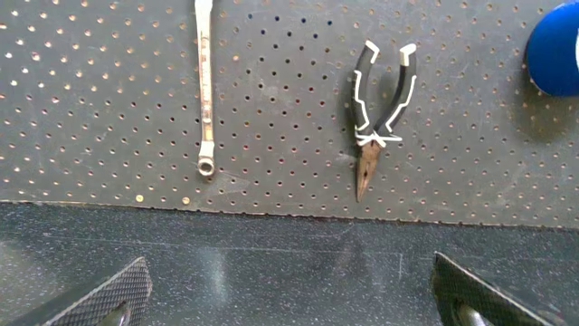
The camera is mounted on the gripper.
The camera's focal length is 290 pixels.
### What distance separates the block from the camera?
This photo doesn't show any block.

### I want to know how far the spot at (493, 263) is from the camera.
Close to 0.304m.

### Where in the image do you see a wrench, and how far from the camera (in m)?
(206, 91), 0.288m

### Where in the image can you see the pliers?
(367, 161)

